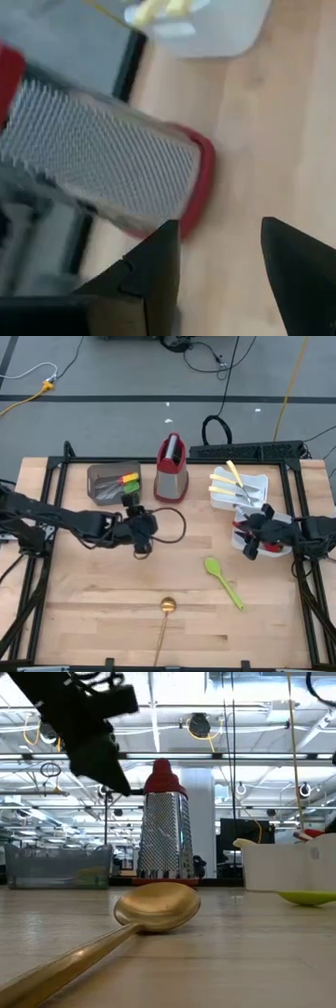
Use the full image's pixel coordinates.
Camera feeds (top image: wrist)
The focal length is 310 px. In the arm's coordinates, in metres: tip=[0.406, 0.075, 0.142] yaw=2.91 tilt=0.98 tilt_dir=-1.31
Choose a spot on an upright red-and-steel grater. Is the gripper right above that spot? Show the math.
Upright red-and-steel grater: pixel (87, 153)
Spot straight below the gripper: (324, 279)
Gap right in the image ≈ -0.105 m
Gap up in the image ≈ 0.076 m
Image right, in the arm's axes = (cos(yaw), sin(yaw)) = (cos(2.91), sin(2.91)) = (-0.973, 0.230)
Image up, in the arm's axes = (-sin(yaw), cos(yaw)) = (-0.230, -0.973)
Move = gap right · image right + gap up · image up = -0.105 · (-0.973, 0.230) + 0.076 · (-0.230, -0.973) = (0.085, -0.098) m
Goal = tip + move = (0.406, 0.075) + (0.085, -0.098) = (0.491, -0.023) m
Length of the move = √(0.085² + (-0.098)²) = 0.130 m
Lined up (within 0.02 m)? 0.130 ≥ 0.02, so no
